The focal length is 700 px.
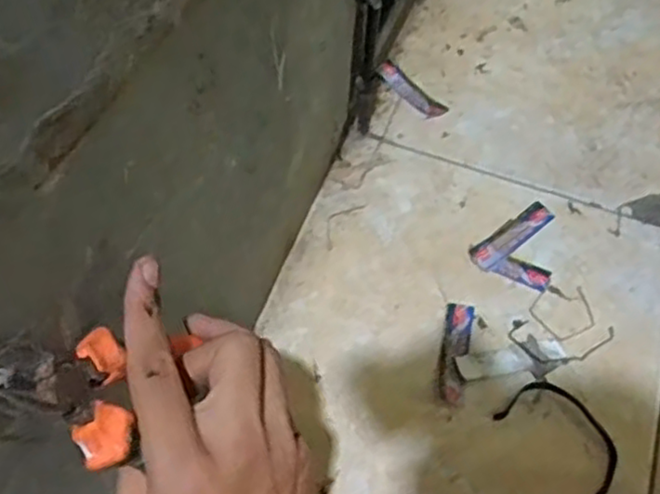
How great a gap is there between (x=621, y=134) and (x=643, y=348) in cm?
25.4

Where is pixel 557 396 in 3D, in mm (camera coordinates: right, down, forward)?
(188, 124, 582)

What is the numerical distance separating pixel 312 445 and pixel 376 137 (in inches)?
13.22

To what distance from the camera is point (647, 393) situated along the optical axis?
59.3 centimetres

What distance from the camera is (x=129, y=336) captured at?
12.09 inches

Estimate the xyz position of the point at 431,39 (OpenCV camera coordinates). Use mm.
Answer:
(120, -245, 829)

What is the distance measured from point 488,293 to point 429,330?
67mm

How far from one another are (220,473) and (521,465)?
0.335m

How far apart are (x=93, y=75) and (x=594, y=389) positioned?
0.490m

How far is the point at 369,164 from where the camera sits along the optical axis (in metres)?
0.724

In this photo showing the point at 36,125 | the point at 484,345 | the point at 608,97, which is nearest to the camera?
the point at 36,125

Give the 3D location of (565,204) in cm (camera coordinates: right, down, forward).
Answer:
(23.4, -4.2, 69.8)

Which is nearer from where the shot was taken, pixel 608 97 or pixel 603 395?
pixel 603 395

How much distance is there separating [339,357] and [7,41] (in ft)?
1.414

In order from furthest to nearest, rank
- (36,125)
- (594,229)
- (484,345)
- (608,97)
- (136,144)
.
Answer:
(608,97), (594,229), (484,345), (136,144), (36,125)

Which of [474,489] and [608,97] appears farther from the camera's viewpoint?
[608,97]

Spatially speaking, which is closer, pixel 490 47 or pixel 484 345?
pixel 484 345

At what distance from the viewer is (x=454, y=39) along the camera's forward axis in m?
0.833

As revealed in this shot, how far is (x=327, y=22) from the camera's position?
1.688ft

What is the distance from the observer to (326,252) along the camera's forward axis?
66.1 centimetres

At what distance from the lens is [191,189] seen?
387mm

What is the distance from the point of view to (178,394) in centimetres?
30.4

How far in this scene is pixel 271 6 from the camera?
1.333 feet
